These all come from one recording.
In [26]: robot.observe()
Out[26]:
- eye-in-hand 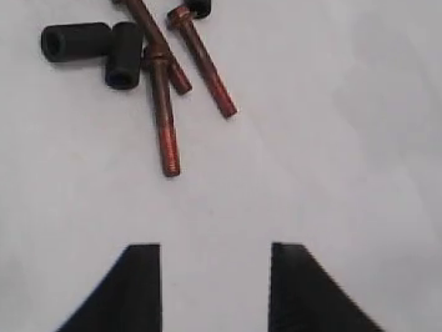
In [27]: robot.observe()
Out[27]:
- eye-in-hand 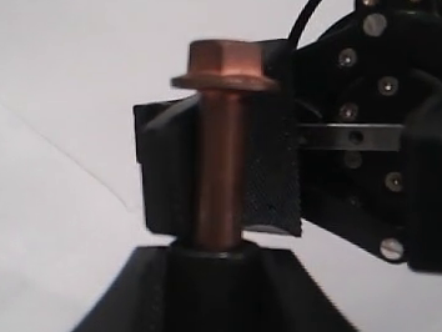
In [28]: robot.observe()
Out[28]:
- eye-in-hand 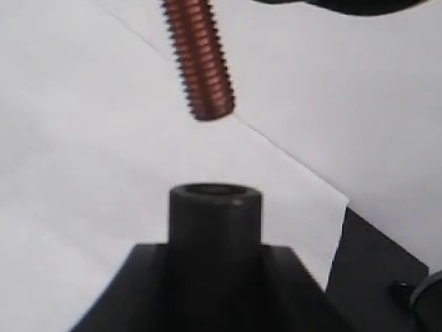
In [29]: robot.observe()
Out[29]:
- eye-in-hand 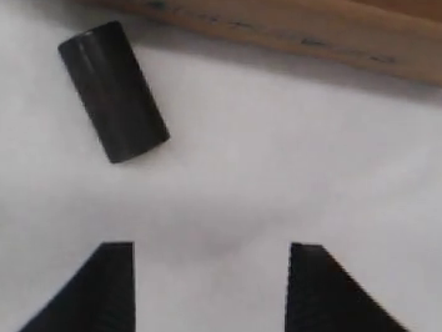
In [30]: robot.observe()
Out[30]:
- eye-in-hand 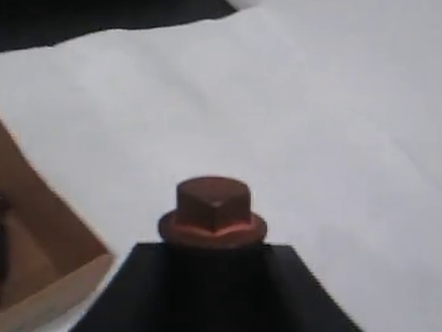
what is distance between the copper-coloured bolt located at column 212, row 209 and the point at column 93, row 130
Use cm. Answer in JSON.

{"value_cm": 37.9}

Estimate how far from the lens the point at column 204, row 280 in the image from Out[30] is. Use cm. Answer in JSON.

{"value_cm": 10.5}

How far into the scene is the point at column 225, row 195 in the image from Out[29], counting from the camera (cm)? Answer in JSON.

{"value_cm": 18.6}

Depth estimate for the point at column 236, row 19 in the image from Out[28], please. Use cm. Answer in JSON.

{"value_cm": 71.5}

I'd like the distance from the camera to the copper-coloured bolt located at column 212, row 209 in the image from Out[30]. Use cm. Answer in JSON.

{"value_cm": 10.6}

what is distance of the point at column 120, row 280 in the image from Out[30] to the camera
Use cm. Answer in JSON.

{"value_cm": 9.9}

